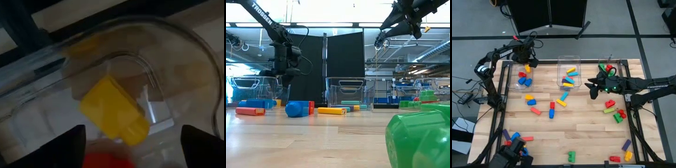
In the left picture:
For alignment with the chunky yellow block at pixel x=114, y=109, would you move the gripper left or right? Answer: left
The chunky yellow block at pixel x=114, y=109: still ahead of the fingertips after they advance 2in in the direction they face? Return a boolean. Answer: False
